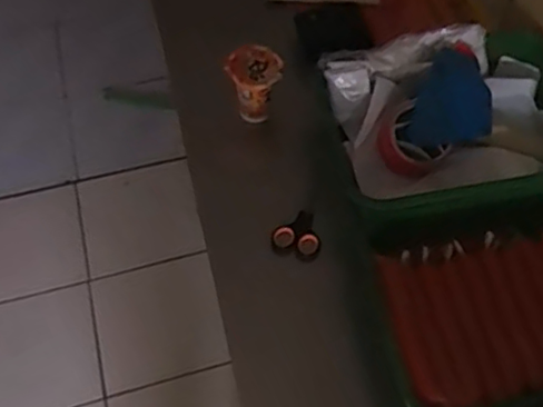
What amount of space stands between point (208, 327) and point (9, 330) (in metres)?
0.514

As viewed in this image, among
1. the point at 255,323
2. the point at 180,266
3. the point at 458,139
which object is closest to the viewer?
the point at 458,139

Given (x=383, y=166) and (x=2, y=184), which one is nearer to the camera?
(x=383, y=166)

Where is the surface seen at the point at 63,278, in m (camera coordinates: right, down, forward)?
(-0.525, 0.192, 1.889)

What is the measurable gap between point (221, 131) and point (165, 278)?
86.1 centimetres

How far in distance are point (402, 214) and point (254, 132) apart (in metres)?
0.280

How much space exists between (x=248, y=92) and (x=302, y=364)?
384 mm

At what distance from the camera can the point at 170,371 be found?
66.17 inches

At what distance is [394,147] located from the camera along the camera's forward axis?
0.905 metres

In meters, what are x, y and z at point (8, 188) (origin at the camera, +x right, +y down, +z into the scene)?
(-0.734, -0.043, 2.096)

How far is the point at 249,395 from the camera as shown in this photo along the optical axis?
1.025 metres

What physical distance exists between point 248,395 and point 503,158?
49.1cm

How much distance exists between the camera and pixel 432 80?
894 millimetres

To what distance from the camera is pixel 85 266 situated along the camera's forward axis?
1.903 m

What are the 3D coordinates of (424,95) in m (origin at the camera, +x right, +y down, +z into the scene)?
(0.198, -0.141, 0.897)

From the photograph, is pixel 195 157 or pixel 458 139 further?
pixel 195 157

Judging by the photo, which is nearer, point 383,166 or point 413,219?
point 413,219

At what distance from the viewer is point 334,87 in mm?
959

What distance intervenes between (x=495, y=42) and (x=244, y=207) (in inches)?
17.31

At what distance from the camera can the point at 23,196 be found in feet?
6.839

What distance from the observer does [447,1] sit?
3.680 feet

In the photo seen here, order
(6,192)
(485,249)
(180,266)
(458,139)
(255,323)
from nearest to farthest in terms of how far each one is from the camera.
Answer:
1. (485,249)
2. (458,139)
3. (255,323)
4. (180,266)
5. (6,192)

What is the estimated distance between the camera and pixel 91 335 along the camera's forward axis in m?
1.797
